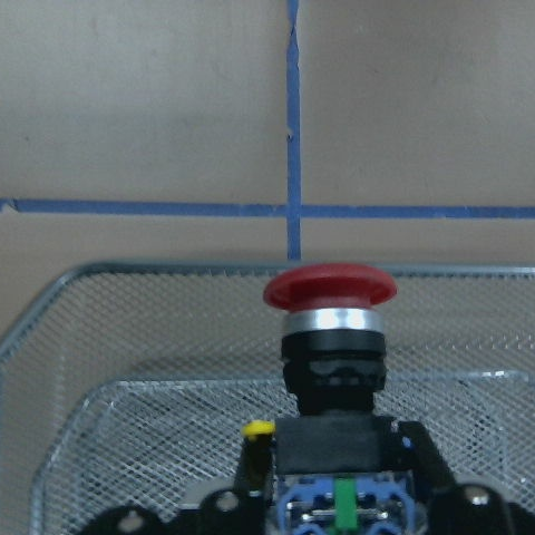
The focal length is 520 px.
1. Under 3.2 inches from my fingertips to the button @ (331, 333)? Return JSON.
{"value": true}
